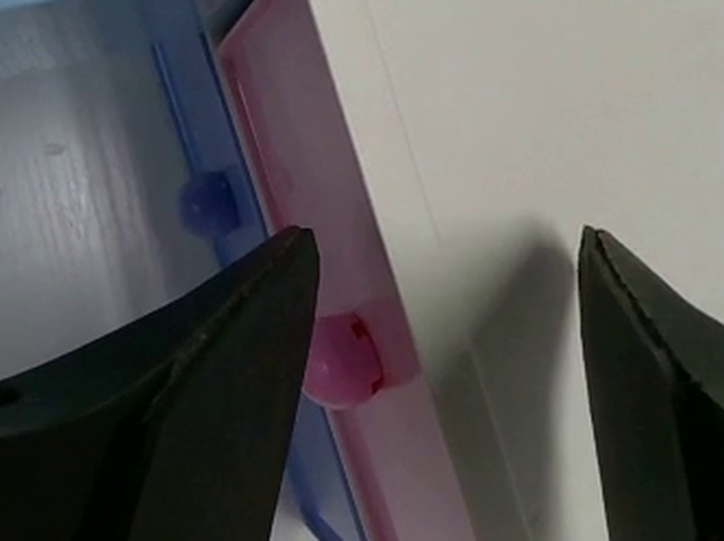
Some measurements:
end effector tip to the pink drawer at (285, 101) distance ... 4.5 cm
